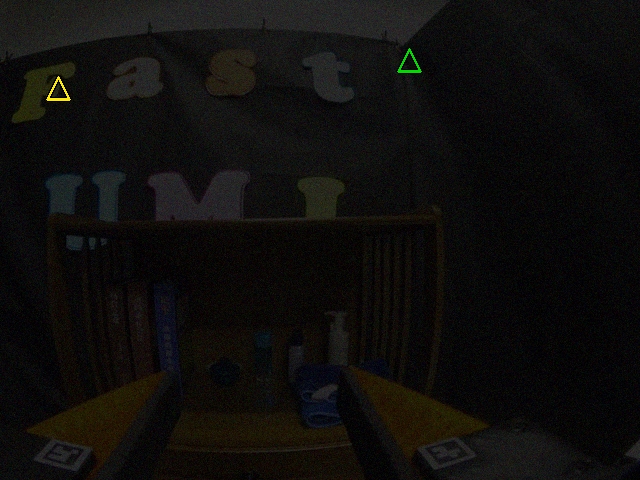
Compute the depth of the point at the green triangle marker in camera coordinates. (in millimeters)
1268 mm
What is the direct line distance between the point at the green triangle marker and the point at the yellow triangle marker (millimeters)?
1491 mm
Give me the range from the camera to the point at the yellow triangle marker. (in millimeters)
906 mm
